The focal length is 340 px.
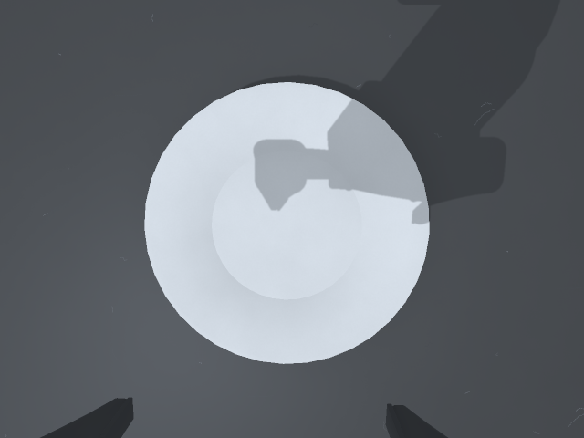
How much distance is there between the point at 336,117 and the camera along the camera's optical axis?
7.04 inches

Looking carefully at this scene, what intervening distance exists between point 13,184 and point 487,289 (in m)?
0.291

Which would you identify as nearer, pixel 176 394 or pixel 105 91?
pixel 105 91

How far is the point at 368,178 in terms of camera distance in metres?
0.187

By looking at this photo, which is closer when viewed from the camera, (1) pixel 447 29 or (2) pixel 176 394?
(1) pixel 447 29

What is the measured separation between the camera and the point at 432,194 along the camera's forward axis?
196 mm

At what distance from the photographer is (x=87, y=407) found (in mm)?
219

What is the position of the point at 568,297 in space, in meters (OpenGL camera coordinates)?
(0.166, -0.047, -0.203)

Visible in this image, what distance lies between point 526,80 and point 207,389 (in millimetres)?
263

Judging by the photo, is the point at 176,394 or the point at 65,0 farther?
the point at 176,394

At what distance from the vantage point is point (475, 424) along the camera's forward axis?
0.707 feet

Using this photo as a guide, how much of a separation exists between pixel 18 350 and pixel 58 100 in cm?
15.9

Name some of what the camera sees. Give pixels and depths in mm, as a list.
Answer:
- plate (286, 223): 196 mm

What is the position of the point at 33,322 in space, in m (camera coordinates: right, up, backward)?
(-0.163, -0.065, -0.212)

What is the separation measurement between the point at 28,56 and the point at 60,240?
0.106 m

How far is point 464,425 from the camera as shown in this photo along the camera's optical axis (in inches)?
8.49

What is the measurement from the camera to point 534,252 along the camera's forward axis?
0.200 metres

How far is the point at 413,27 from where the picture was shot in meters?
0.184
